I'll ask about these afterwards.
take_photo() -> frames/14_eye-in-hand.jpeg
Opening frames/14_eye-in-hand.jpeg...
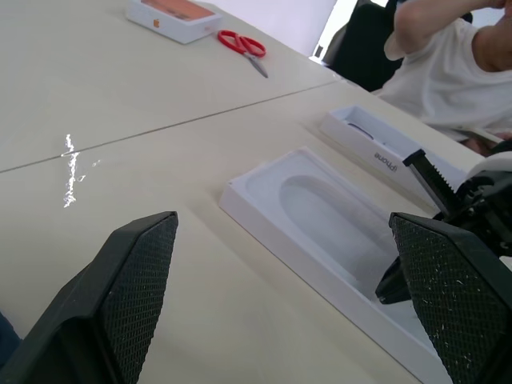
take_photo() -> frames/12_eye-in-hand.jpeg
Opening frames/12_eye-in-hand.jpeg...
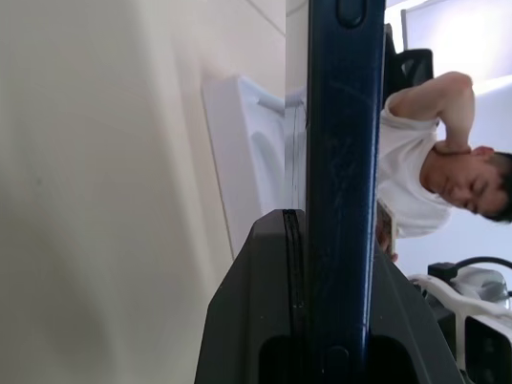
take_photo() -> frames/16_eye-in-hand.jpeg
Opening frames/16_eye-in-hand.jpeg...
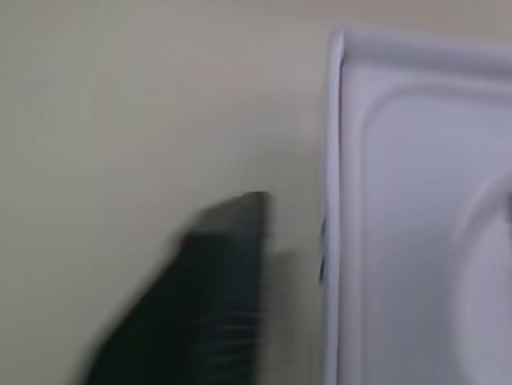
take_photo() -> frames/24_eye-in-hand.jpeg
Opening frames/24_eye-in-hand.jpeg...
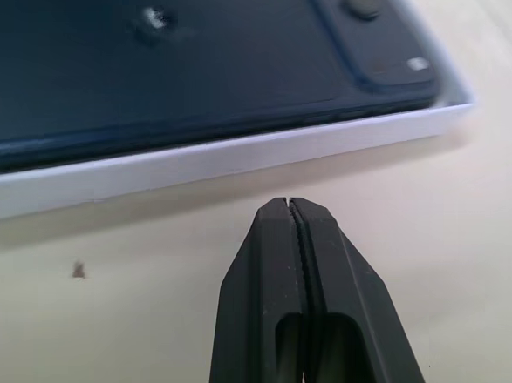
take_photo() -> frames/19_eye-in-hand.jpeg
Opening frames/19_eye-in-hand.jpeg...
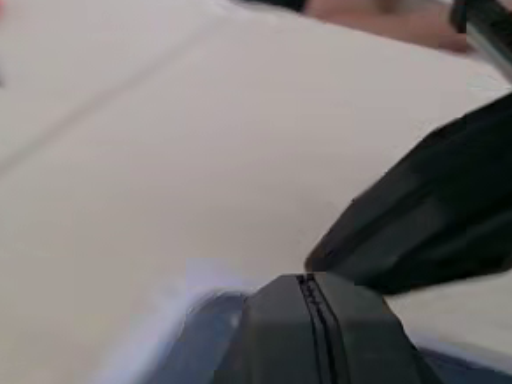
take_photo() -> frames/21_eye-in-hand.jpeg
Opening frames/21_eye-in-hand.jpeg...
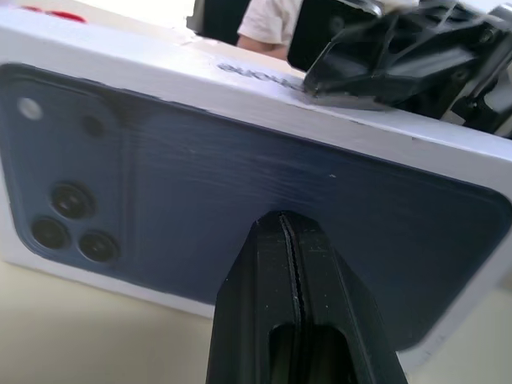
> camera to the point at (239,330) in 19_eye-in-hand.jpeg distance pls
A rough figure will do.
about 0.08 meters
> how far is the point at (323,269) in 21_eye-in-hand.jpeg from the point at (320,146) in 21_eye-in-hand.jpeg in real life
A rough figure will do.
about 0.04 meters
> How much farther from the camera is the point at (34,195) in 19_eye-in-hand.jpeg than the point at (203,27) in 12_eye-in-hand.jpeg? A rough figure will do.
0.05 meters
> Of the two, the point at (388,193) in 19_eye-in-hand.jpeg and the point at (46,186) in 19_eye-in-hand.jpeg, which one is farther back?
the point at (46,186) in 19_eye-in-hand.jpeg
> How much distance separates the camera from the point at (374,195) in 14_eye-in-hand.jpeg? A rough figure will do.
about 0.32 meters
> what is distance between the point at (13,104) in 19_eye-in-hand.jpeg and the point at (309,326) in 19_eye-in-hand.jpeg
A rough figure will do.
about 0.28 meters
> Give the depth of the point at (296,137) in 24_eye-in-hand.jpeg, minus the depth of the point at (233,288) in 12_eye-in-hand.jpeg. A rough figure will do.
0.04 meters
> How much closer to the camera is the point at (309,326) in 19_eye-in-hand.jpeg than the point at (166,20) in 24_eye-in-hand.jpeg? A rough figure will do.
0.04 meters
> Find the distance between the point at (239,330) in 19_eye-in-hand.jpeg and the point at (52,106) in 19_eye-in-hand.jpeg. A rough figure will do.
about 0.28 meters
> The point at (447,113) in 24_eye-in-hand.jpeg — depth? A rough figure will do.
about 0.14 meters
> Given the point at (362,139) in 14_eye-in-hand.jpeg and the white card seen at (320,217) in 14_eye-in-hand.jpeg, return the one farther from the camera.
the point at (362,139) in 14_eye-in-hand.jpeg
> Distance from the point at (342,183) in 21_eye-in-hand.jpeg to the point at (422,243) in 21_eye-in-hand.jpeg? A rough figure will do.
about 0.03 meters
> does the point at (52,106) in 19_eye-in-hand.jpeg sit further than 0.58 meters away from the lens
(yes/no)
no
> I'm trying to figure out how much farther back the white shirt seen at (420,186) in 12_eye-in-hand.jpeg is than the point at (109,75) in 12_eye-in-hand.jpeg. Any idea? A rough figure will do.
about 0.86 meters
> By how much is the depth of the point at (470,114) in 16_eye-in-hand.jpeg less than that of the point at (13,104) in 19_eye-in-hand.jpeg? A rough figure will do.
0.21 meters
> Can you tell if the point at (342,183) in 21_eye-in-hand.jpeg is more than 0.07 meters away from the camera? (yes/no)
yes
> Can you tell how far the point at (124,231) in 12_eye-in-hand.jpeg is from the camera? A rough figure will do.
about 0.13 meters
